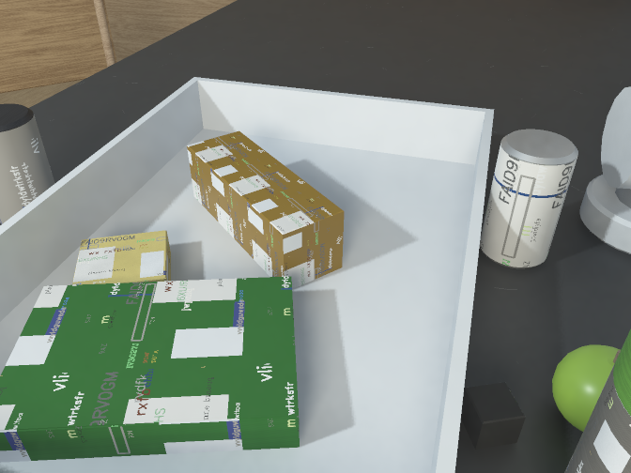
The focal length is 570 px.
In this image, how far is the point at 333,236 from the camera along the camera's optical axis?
52.8 centimetres

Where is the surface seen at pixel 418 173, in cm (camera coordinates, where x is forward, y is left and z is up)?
(71.0, -12.8, 7.9)

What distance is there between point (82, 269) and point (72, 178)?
0.340ft

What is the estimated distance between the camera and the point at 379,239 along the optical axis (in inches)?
23.48

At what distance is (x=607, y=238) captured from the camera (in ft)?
1.935

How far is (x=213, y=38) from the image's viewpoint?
1.169 m

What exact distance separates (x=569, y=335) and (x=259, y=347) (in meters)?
0.266

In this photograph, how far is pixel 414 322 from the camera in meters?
0.498

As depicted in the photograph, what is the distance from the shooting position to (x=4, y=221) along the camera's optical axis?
23.84 inches

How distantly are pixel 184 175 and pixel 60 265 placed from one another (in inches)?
7.93

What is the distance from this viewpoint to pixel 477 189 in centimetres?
54.1

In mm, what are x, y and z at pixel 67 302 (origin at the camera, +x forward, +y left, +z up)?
(466, 205, -55)

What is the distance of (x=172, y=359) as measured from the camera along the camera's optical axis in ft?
1.366

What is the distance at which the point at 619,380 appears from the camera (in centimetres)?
25.4

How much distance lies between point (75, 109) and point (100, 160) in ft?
1.116

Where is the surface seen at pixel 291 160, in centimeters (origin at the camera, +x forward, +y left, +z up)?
(73.8, 3.1, 10.0)

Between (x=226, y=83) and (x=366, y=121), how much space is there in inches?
7.74
